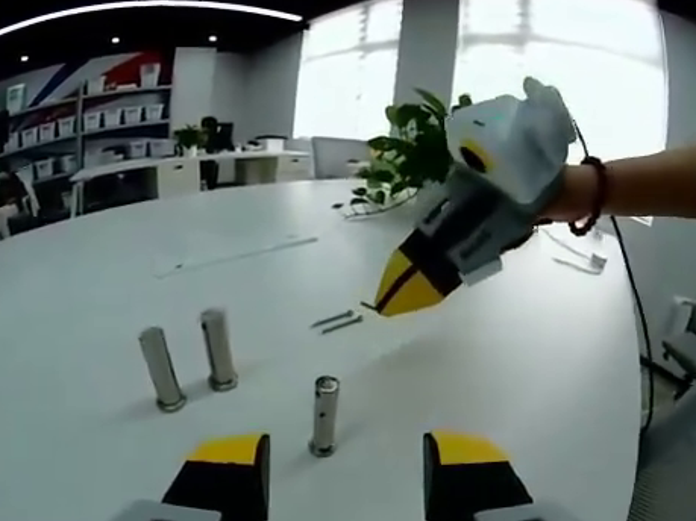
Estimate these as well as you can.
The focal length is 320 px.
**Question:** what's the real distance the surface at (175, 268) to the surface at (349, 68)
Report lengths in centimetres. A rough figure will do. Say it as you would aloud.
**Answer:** Three hundred eighty-six centimetres.

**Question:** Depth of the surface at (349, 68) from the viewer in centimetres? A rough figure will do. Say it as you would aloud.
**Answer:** Three hundred forty-five centimetres.

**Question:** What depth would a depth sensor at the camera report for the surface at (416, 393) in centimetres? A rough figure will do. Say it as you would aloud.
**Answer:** Twenty-five centimetres.

